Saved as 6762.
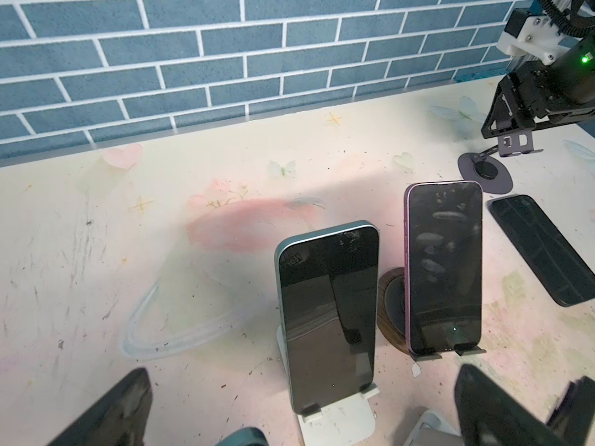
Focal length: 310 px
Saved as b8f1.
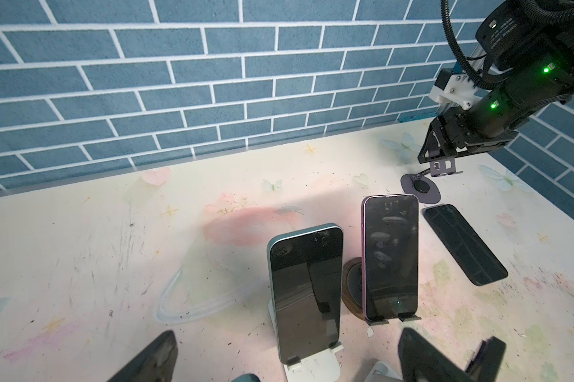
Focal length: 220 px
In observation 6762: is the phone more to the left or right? Right.
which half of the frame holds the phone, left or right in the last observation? Right.
